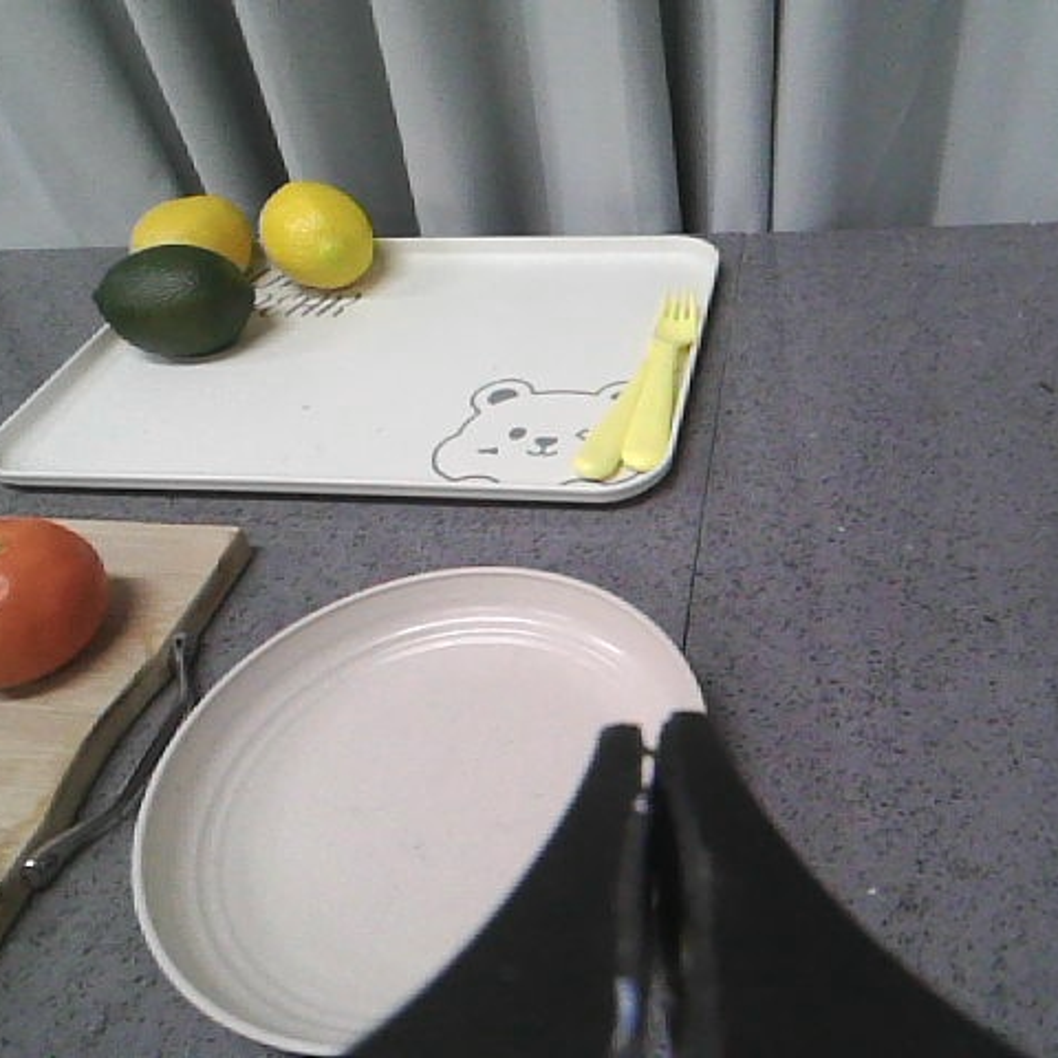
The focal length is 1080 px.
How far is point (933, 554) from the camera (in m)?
0.473
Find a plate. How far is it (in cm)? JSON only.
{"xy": [349, 805], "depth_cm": 40.0}
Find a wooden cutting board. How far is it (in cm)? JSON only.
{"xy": [29, 748], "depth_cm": 41.9}
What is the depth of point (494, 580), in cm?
45.5
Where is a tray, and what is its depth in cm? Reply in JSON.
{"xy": [446, 375], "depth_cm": 62.0}
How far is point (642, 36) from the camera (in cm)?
66.8
